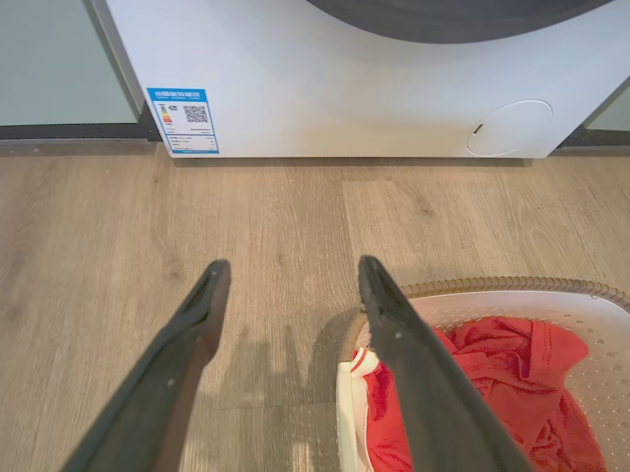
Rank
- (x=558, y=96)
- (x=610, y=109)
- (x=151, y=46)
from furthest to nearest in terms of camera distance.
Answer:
(x=610, y=109) > (x=558, y=96) > (x=151, y=46)

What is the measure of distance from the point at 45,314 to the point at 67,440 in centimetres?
14.9

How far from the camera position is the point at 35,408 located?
33.0 centimetres

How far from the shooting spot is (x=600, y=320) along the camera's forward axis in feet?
0.982

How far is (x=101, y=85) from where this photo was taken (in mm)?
352

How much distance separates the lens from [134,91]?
0.363m

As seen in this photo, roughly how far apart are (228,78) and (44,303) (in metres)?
0.355

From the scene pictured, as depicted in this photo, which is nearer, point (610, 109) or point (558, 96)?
point (558, 96)

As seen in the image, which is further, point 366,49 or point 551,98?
point 551,98

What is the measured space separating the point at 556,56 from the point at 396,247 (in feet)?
0.947

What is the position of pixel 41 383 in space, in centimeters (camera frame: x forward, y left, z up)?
(34.2, 30.6, -16.5)

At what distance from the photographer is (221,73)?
1.112 ft

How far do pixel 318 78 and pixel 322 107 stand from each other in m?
0.041

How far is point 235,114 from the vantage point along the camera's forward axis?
1.294 feet

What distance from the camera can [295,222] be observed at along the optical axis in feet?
1.518

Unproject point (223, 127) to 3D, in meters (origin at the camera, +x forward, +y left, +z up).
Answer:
(0.412, 0.119, 0.142)

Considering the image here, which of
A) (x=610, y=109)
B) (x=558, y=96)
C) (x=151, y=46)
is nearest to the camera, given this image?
(x=151, y=46)

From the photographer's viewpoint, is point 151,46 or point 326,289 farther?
point 326,289

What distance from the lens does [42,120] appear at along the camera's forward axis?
0.389 m

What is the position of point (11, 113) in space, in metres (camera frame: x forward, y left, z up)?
(0.374, 0.383, 0.155)

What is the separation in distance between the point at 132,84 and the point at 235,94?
0.119 meters

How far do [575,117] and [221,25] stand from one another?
480mm

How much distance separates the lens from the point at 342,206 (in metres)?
0.483
